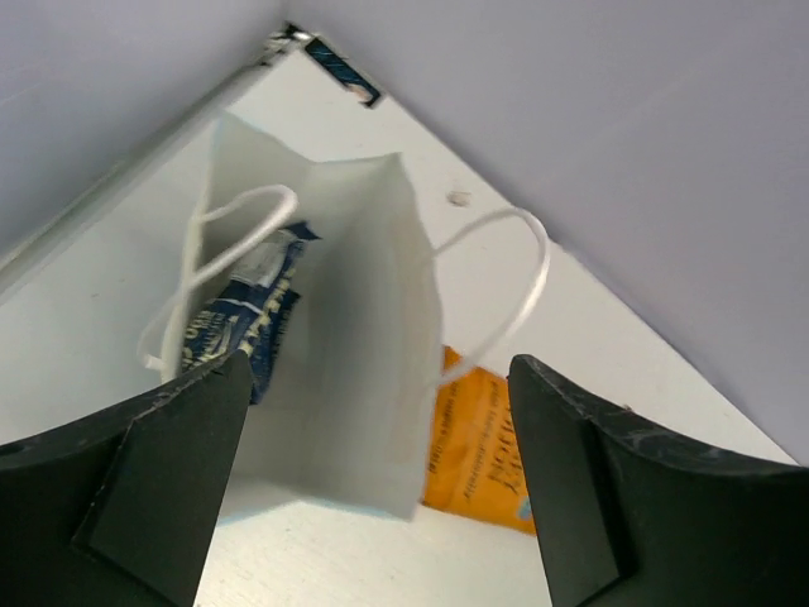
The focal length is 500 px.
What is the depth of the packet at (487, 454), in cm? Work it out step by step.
Real size ~ 14.9 cm
Endpoints: (478, 519), (498, 376)
Apparent size = sqrt((498 - 478)**2 + (519 - 376)**2) = 144 px
Depth = focal length * real size / apparent size = 500 * 14.9 / 144 = 51.7 cm
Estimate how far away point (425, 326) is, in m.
0.273
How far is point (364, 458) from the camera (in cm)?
31.2
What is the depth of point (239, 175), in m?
0.305
